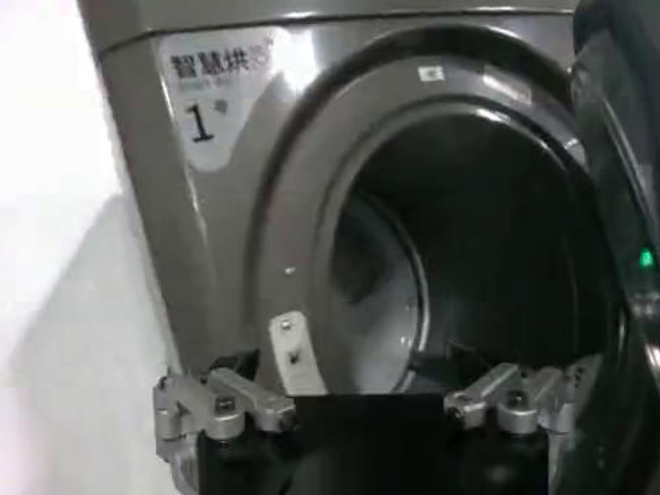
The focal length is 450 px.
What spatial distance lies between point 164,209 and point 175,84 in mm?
109

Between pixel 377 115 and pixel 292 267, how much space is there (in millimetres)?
186

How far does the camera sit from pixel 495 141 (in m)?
0.56

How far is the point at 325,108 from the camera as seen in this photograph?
17.30 inches

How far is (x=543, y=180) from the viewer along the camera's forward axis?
0.59 meters

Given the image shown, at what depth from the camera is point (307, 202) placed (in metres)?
0.43

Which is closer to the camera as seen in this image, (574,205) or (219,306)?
(219,306)

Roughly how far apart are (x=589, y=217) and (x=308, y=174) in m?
0.39

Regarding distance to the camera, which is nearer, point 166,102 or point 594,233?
point 166,102

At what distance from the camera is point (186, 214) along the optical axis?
1.251ft

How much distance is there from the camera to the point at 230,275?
15.24 inches

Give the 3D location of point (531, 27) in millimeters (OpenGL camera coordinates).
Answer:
(246, 268, -536)

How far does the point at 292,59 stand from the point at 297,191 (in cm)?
12.7

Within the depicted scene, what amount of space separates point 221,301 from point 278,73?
8.61 inches

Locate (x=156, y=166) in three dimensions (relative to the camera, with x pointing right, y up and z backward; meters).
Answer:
(-0.149, 0.070, -0.385)

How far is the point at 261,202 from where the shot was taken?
40.5 cm

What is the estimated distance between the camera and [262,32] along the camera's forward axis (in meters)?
0.42

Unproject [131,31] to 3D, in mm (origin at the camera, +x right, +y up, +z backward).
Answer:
(-173, 187, -389)

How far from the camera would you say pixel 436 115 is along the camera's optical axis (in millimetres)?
503

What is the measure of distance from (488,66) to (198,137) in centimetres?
35.5

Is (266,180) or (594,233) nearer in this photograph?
(266,180)
